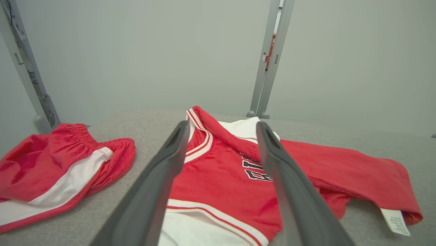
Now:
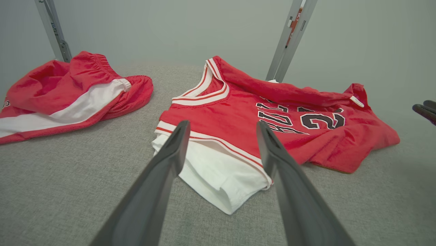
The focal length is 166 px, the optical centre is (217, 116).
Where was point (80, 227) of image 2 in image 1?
out of view
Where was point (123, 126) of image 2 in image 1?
[106, 202]
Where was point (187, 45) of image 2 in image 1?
[170, 87]
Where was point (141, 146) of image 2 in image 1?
hidden
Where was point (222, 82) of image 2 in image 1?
[204, 132]
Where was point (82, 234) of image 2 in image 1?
out of view
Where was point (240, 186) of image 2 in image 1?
out of view
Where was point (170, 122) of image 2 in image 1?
hidden
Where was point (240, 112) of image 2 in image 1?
[224, 165]
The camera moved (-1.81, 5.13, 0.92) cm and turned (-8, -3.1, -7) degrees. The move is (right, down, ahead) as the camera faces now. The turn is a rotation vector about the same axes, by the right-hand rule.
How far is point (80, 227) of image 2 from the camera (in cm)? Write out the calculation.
Match in image 1: out of view, so can't triangulate
Depth by eye ~ 13.9 cm
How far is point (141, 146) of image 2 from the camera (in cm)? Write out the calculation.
Match in image 1: hidden, so can't triangulate
Depth by eye ~ 20.7 cm
